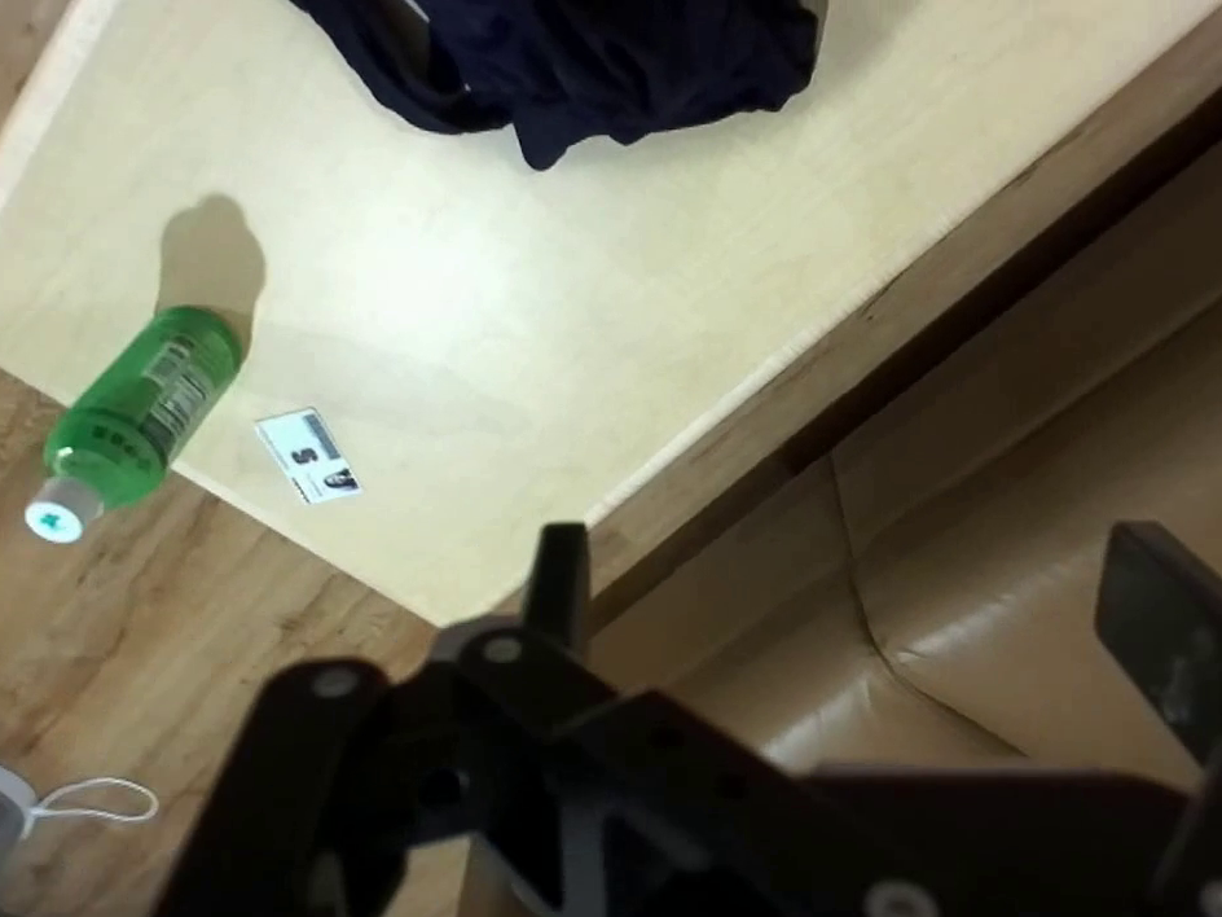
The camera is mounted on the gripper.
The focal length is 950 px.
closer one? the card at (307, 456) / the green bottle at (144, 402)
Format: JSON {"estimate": "green bottle"}
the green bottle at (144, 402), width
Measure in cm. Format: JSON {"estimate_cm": 6.9}
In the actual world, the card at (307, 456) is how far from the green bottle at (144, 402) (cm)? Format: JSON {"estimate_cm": 18.3}
